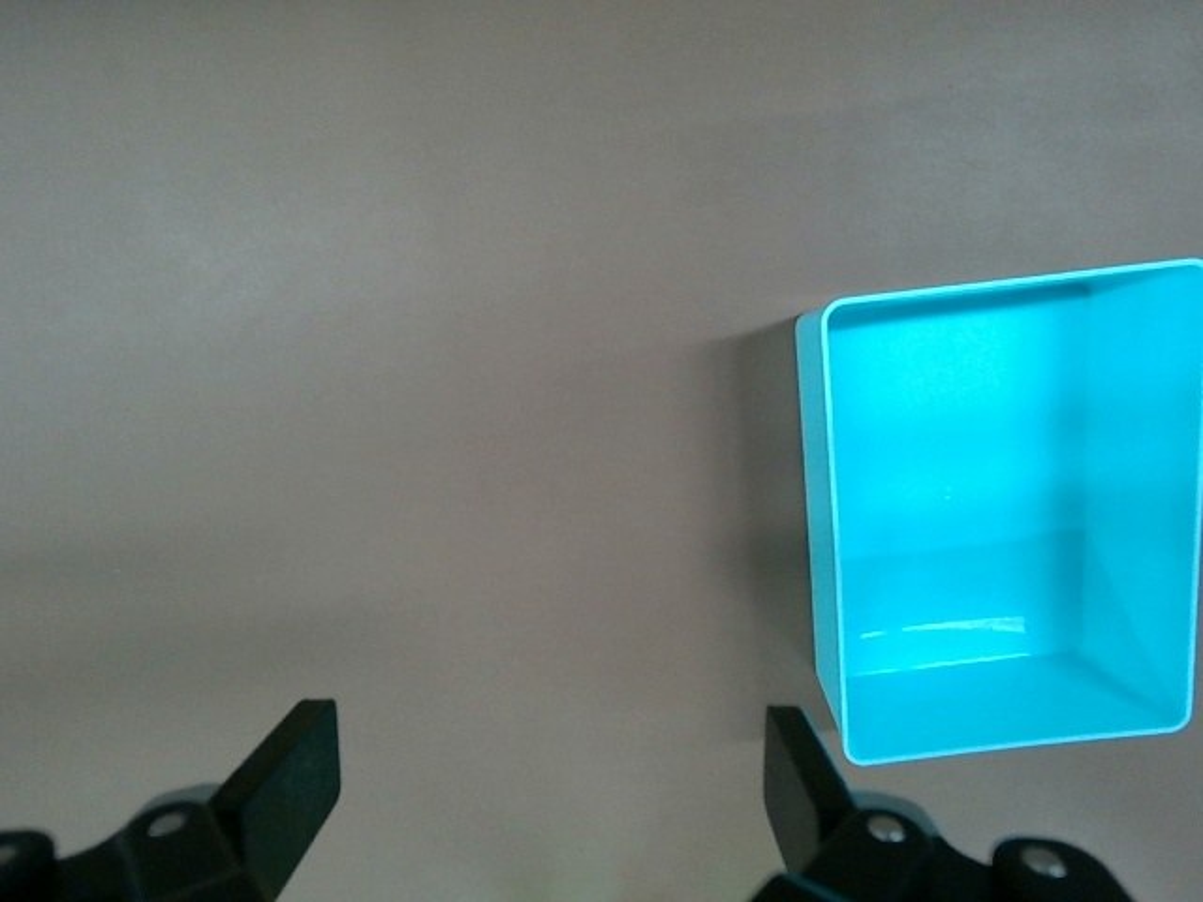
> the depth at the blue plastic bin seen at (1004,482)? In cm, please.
57.0
